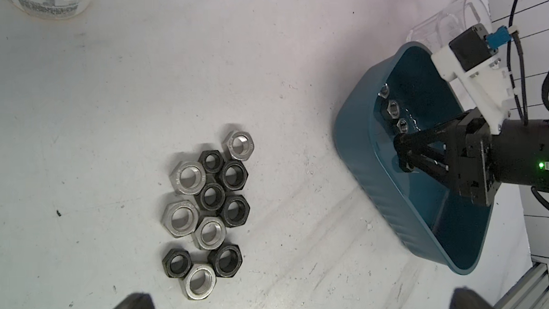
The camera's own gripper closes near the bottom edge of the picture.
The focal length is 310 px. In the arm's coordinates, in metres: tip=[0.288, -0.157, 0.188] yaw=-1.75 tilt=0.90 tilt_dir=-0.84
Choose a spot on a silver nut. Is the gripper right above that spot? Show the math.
Silver nut: pixel (189, 184)
Going straight down, the gripper lands at: (149, 239)
Gap right in the picture ~ 0.026 m
Gap up in the picture ~ 0.037 m
Picture right, in the arm's axes = (cos(yaw), sin(yaw)) = (cos(-1.75), sin(-1.75)) = (-0.178, -0.984)
Picture up, in the arm's axes = (-sin(yaw), cos(yaw)) = (0.984, -0.178)
Move = gap right * picture right + gap up * picture up = 0.026 * (-0.178, -0.984) + 0.037 * (0.984, -0.178) = (0.032, -0.032) m
Goal = tip + move = (0.288, -0.157) + (0.032, -0.032) = (0.320, -0.189) m
Distance to move = sqrt(0.032**2 + (-0.032)**2) = 0.045 m
Lined up (within 0.02 m)? 0.045 >= 0.02, so no
